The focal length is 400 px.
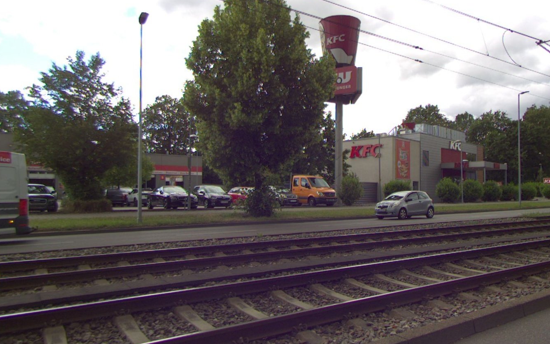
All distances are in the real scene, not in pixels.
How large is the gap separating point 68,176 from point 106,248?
15.2m

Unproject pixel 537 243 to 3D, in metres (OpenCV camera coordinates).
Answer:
(6.48, 1.68, 9.65)

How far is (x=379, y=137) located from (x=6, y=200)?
36.9 meters

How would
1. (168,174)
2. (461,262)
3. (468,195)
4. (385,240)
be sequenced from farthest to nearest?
(168,174)
(468,195)
(385,240)
(461,262)

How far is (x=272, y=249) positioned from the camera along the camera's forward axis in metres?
7.97

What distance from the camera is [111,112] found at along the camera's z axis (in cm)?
2161

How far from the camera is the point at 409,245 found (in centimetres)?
893

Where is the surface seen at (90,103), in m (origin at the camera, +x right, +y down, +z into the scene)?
(-9.34, -3.34, 21.00)

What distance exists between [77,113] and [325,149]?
19.9 metres

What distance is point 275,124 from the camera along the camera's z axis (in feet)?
59.7

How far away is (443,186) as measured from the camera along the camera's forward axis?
37.8 m

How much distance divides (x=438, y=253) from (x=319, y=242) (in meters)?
3.28

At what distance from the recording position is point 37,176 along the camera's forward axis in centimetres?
1171

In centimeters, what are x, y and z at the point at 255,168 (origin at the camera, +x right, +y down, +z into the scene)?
(-90, -14, 1966)

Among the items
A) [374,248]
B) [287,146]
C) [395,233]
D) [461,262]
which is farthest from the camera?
[287,146]

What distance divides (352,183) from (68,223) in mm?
20539

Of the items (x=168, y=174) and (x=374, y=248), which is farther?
(x=168, y=174)

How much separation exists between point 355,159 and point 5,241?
37886mm

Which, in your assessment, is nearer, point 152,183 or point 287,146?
point 287,146

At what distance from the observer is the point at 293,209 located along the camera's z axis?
22.3 meters

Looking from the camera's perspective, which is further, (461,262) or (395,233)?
(395,233)

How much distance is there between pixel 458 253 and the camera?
7.97 m

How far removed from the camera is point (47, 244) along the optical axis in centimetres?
996
